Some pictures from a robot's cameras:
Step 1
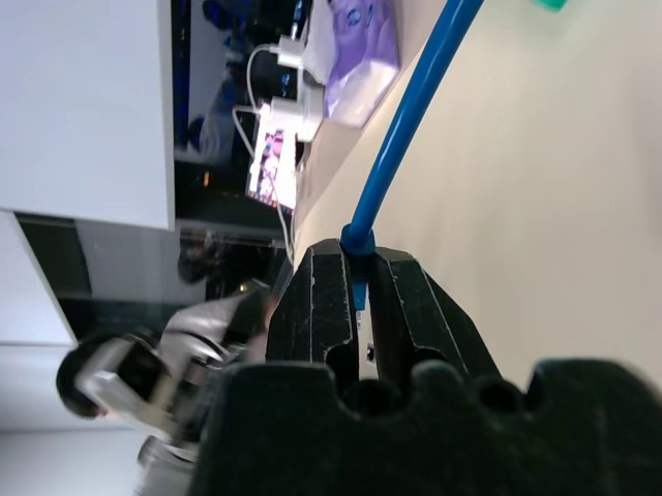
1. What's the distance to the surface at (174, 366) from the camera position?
30.3 cm.
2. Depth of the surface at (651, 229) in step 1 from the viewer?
14.4 cm.
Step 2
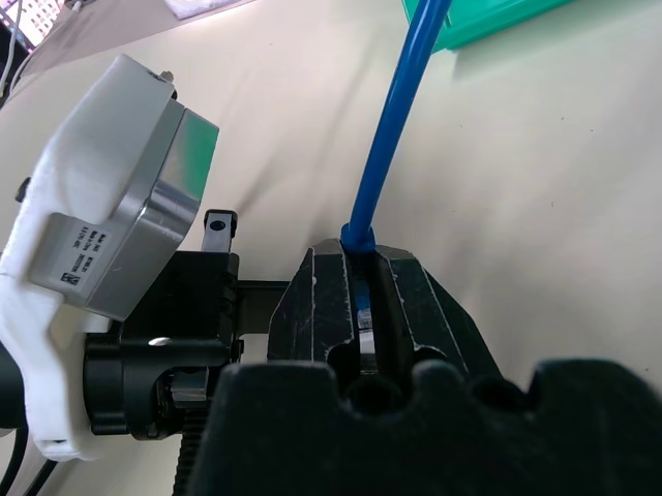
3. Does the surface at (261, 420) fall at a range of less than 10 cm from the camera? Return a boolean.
True
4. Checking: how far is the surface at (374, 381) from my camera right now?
6.4 cm.
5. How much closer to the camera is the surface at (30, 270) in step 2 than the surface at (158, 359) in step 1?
22.6 cm.
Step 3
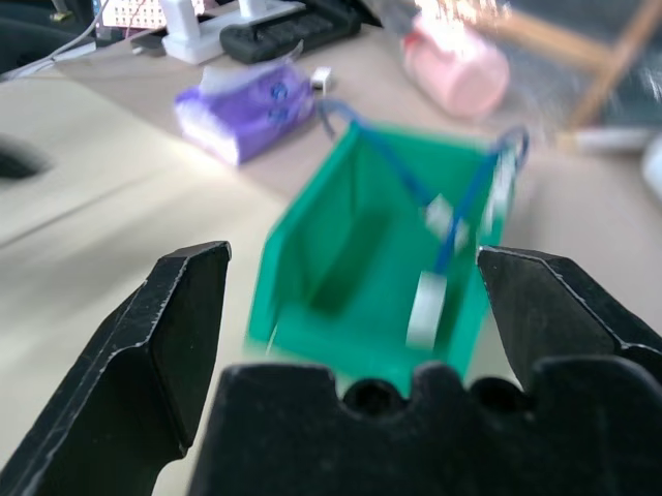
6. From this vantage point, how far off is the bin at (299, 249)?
24.3 cm.
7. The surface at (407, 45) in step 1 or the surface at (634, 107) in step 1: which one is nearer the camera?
The surface at (634, 107) in step 1.
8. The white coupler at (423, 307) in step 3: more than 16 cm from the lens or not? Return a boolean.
True
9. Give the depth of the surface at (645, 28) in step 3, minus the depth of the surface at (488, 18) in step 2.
15.1 cm.
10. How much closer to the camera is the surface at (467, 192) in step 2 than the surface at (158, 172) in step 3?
25.2 cm.
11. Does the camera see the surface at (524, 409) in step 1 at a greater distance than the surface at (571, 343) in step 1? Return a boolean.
False
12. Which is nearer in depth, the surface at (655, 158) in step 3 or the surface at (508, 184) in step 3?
The surface at (508, 184) in step 3.
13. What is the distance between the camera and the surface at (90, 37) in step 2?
43.7 cm.
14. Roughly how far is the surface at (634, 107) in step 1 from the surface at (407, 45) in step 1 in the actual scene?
23.9 cm.
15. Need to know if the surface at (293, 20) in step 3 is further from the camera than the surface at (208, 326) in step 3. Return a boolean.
True
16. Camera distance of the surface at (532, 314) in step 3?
7.7 cm.
